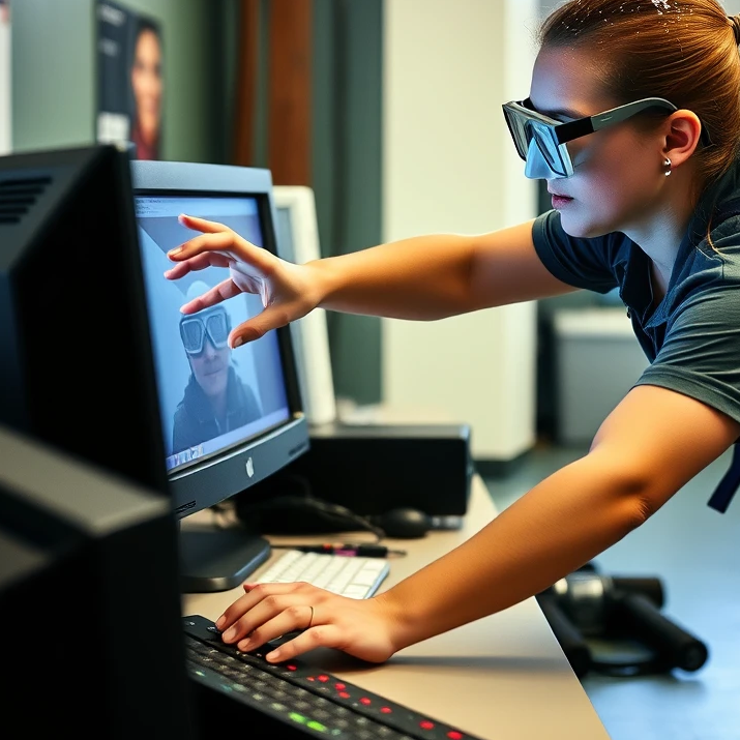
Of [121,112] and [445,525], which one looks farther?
[121,112]

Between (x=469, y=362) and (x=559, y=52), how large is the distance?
10.7 feet

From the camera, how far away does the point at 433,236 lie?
1.49m

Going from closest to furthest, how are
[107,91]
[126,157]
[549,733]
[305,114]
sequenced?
[126,157] → [549,733] → [107,91] → [305,114]

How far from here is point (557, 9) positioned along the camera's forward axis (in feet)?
4.01

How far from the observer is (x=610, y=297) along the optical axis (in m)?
5.79

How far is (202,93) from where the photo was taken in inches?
161

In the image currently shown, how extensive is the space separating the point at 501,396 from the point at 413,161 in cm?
98

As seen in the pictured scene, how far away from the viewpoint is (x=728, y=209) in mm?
1097

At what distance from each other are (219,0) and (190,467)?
344 cm

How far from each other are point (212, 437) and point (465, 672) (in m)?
0.40

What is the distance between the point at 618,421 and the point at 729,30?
20.3 inches

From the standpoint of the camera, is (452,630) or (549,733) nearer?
(549,733)

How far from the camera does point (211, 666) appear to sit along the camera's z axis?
0.86 metres

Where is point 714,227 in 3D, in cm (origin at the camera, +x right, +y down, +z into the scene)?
(34, -14, 109)

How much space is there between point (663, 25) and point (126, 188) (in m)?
0.75

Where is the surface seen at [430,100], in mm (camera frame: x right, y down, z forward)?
(231, -1037, 4286)

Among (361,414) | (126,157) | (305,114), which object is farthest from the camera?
(305,114)

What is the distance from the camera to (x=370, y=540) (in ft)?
4.73

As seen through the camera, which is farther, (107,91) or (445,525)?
(107,91)

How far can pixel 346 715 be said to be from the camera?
2.54 feet

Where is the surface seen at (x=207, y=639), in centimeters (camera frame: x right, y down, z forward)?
(-13, 22, 93)

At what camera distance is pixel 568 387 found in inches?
208
